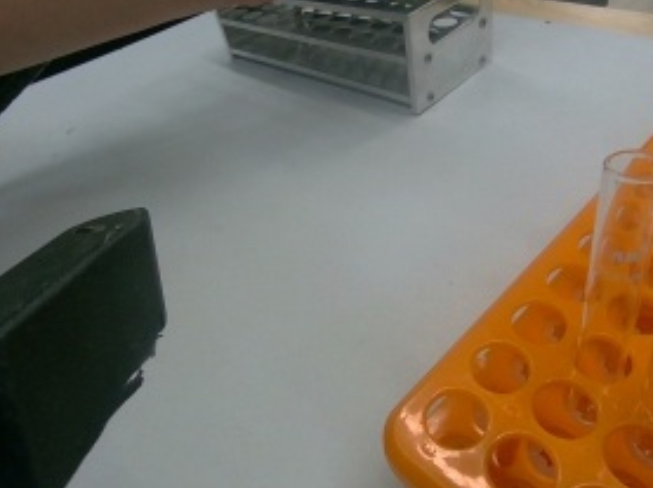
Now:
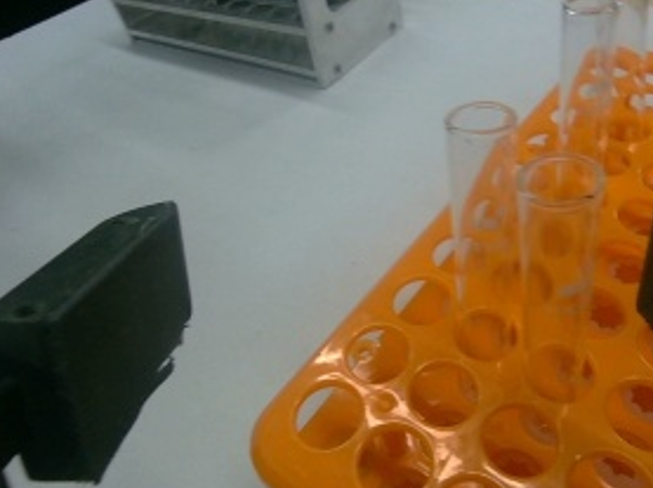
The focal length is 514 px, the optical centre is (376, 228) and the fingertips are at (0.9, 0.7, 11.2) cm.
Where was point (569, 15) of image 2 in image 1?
out of view
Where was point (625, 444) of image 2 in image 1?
out of view
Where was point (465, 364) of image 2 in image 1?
[584, 384]
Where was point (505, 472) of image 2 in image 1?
[627, 487]
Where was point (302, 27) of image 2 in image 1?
[404, 56]
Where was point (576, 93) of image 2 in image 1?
out of view
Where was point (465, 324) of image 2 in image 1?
[583, 348]
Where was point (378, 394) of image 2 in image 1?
[502, 404]
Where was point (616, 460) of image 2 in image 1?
out of view
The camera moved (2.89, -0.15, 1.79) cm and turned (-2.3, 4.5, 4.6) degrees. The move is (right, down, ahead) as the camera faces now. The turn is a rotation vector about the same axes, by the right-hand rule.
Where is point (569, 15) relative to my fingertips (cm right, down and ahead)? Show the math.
Same point in image 1: out of view, so can't triangulate
Depth ~ 14.1 cm
Right of the camera = (x - centre x) * depth / focal length = (569 - 376) * 14.1 / 514 = 5.3 cm
Down from the camera = (y - centre y) * depth / focal length = (15 - 228) * 14.1 / 514 = -5.8 cm
From the fingertips = (right, down, depth) - fingertips = (5.3, -5.8, 14.1) - (0.9, 0.7, 11.2) = (4.4, -6.5, 2.9) cm
Between the fingers? no
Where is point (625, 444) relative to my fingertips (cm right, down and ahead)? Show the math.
Same point in image 1: out of view, so can't triangulate
Depth ~ 12.0 cm
Right of the camera = (x - centre x) * depth / focal length = (625 - 376) * 12.0 / 514 = 5.8 cm
Down from the camera = (y - centre y) * depth / focal length = (444 - 228) * 12.0 / 514 = 5.0 cm
From the fingertips = (right, down, depth) - fingertips = (5.8, 5.0, 12.0) - (0.9, 0.7, 11.2) = (4.9, 4.3, 0.8) cm
Between the fingers? no
